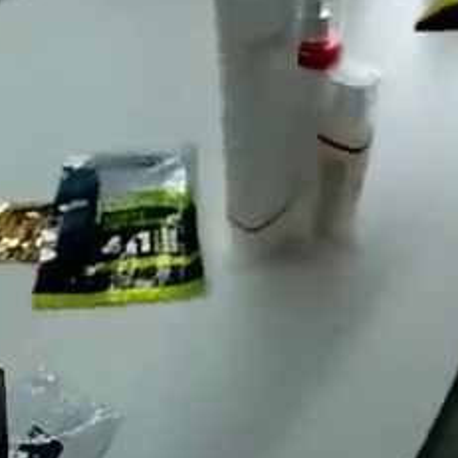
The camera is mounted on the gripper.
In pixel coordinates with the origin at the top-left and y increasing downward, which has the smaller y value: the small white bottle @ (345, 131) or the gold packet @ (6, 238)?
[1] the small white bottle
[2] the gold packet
[1] the small white bottle
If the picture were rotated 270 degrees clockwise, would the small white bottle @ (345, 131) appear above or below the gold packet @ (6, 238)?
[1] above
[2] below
[1] above
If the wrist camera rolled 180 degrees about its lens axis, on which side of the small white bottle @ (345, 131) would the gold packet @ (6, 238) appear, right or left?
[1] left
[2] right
[2] right
